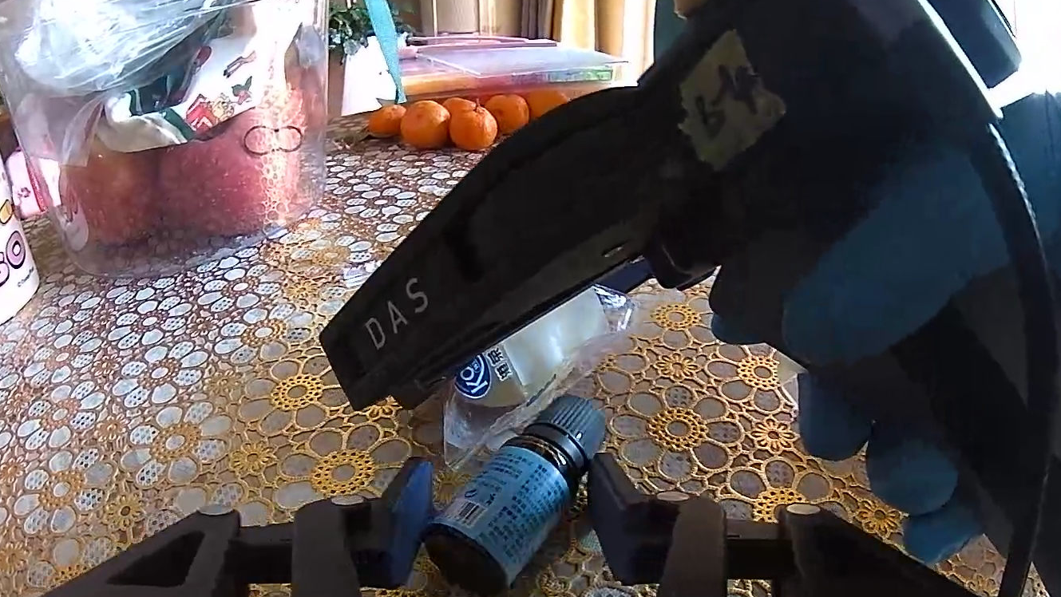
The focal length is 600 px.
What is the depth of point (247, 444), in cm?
18.6
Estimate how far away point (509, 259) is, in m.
0.095
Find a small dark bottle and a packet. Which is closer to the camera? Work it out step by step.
Small dark bottle: pixel (516, 504), depth: about 12.7 cm
Packet: pixel (540, 357), depth: about 16.9 cm
Comparison: 12.7 < 16.9
Closer: small dark bottle
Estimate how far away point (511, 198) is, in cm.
9.5
